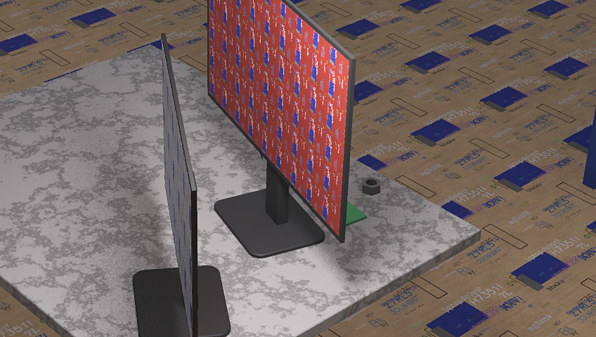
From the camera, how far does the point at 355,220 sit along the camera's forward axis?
2785 millimetres

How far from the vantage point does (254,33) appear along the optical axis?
2.613m

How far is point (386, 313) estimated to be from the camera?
3686mm

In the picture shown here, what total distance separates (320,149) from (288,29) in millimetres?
231

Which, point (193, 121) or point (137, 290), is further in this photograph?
point (193, 121)

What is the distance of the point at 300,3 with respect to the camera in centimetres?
537.8

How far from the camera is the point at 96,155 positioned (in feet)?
9.774

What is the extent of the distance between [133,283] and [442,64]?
8.574 ft

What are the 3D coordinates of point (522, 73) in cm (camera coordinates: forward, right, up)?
(492.8, 82.9, 35.1)

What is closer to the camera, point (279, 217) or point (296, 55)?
point (296, 55)

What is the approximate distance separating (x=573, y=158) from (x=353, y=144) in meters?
0.730

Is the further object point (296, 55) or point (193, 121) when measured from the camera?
point (193, 121)

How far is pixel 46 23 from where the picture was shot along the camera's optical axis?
5.150 m

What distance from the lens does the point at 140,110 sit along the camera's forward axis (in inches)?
124.30

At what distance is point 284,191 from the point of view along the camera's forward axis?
2.714m

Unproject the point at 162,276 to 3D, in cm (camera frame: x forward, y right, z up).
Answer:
(259.0, -26.4, -20.9)

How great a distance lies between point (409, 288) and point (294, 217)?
1.086 metres
